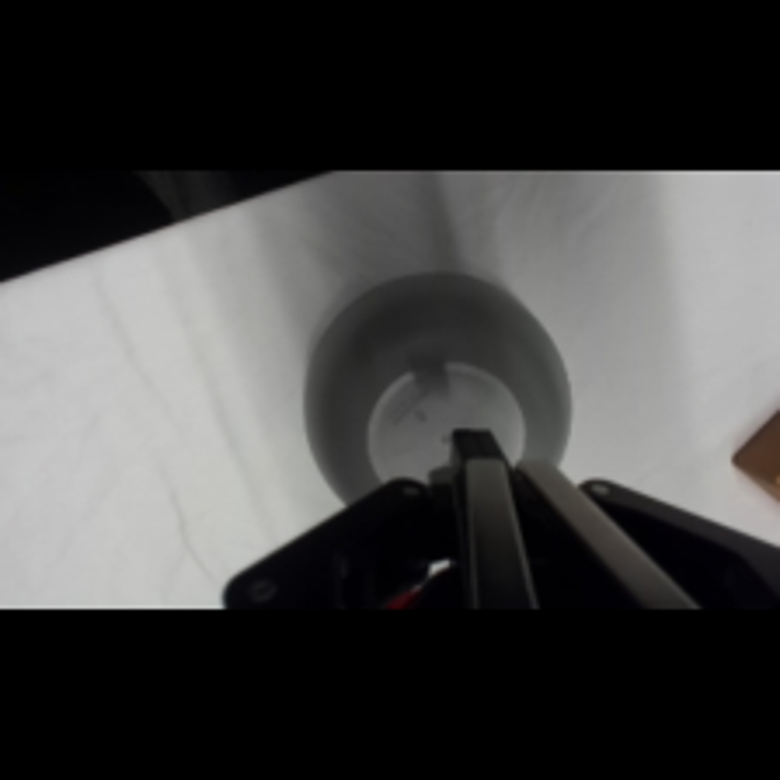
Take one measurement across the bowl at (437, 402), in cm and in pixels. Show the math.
Physical span ≈ 15.0 cm
Edge pixels: (308, 403), (558, 354)
Apparent span = √((558 − 308)² + (403 − 354)²) = 255 px
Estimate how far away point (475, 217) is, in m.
0.259
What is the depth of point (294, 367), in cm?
27.8
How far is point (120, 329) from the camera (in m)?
0.272
